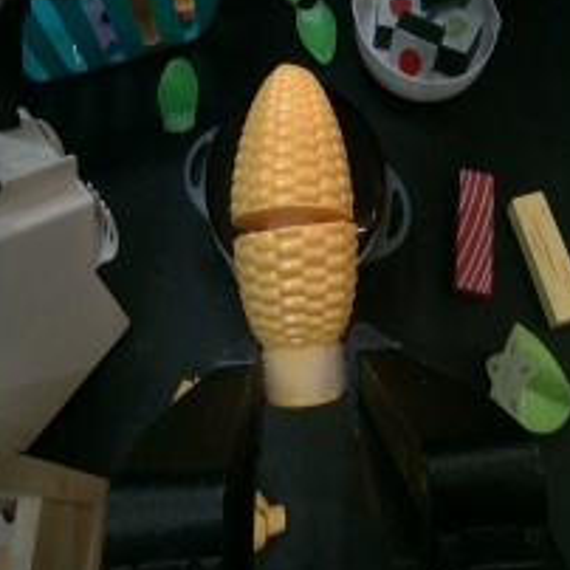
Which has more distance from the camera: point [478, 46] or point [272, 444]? point [478, 46]
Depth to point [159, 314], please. about 12.5 inches
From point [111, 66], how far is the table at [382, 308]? about 11.0 inches
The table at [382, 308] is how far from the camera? about 12.4 inches
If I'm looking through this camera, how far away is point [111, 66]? about 15.2 inches
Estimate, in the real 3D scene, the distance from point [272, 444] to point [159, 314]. about 4.2 inches
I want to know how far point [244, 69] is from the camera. about 15.1 inches
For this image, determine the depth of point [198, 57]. about 15.3 inches
